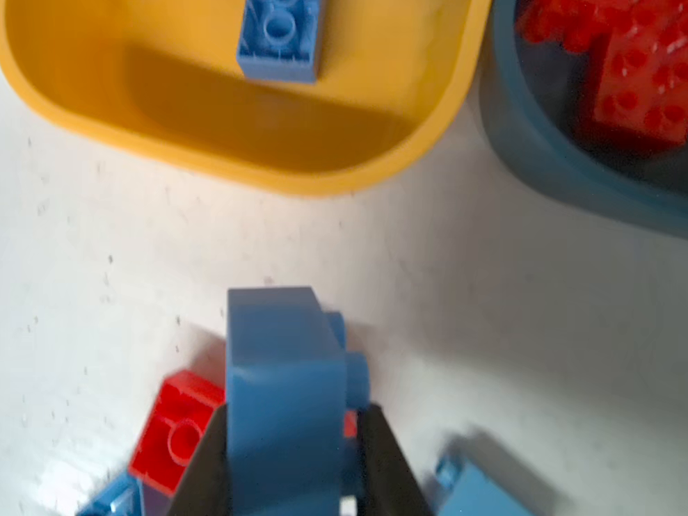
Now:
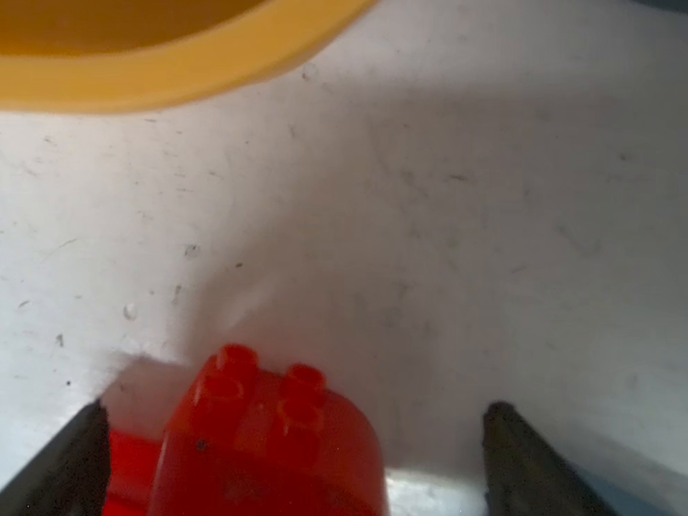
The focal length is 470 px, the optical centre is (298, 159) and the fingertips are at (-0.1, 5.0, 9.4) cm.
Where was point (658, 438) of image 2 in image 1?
[535, 459]
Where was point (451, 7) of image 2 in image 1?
[440, 173]
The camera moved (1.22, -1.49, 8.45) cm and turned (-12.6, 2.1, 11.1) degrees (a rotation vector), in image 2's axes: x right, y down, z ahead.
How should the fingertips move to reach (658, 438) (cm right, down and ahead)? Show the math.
Same point in image 1: (535, 459)
Lens distortion: small
Without the rotation = (535, 459) rotated by (12.6, -2.1, -11.1) degrees = (531, 284)
Parallax in y = 284 - 438 = -154 px
Pixels from centre = 284 - 159 = 125 px
Depth = (focal length * move down - pixels from centre * move ahead) / parallax = (470 * (-1.49) - 125 * 8.45) / (-154) = (-700.3 - 1056.25) / (-154) = -1756.55 / (-154) = 11.4 cm
Right of the camera: about 8.8 cm
Down from the camera: about 6.4 cm
From the fingertips = (right, down, depth) - fingertips = (8.8, 6.4, 11.4) - (-0.1, 5.0, 9.4) = (8.9, 1.4, 2.0) cm
Between the fingers? no
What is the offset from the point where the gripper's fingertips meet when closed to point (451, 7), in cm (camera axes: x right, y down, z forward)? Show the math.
Same point in image 1: (440, 173)
Lens distortion: small
Without the rotation = (440, 173) rotated by (12.6, -2.1, -11.1) degrees = (415, 43)
Parallax in x = 415 - 451 = -36 px
Pixels from centre = 415 - 298 = 117 px
Depth = (focal length * move right - pixels from centre * move ahead) / parallax = (470 * 1.22 - 117 * 8.45) / (-36) = (573.4 - 988.65) / (-36) = -415.25 / (-36) = 11.5 cm
Right of the camera: about 3.8 cm
Down from the camera: about -3.5 cm
From the fingertips = (right, down, depth) - fingertips = (3.8, -3.5, 11.5) - (-0.1, 5.0, 9.4) = (3.9, -8.5, 2.1) cm
Between the fingers? no
